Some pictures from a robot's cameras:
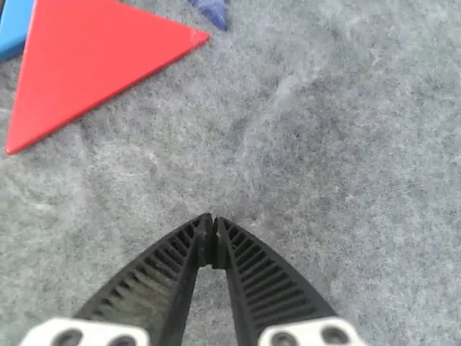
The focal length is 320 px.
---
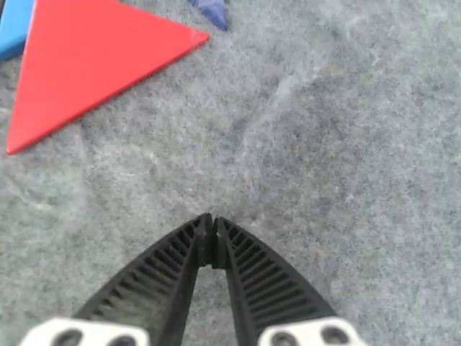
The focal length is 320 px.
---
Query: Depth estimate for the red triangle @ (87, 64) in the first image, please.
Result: The depth is 5.2 inches.
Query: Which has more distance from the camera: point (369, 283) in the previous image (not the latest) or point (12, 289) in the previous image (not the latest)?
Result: Farther: point (369, 283) in the previous image (not the latest)
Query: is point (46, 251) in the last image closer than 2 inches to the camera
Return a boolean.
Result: False
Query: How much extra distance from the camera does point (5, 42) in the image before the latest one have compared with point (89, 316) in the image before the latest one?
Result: by 1.9 inches
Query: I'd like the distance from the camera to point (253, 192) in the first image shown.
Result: The depth is 5.8 inches.
